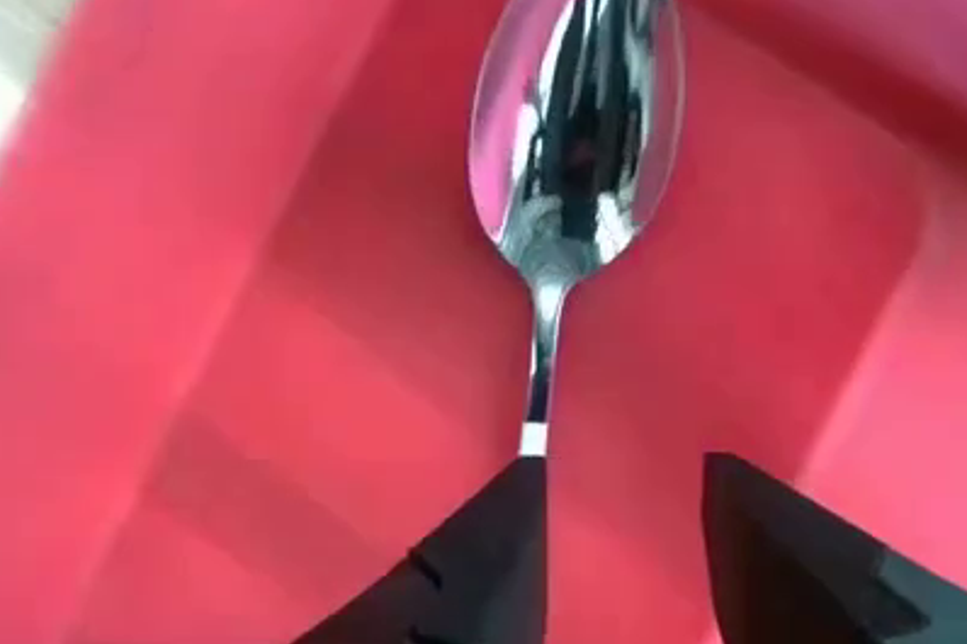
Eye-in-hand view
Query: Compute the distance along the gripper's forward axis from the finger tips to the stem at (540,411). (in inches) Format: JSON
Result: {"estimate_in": 1.5}
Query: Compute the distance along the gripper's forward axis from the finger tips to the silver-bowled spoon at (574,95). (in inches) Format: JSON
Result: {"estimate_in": 1.6}
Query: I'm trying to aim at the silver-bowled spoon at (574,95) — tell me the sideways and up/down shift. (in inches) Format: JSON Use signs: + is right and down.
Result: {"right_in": -0.3, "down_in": -2.0}
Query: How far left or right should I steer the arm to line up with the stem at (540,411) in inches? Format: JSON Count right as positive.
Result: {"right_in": -0.5}
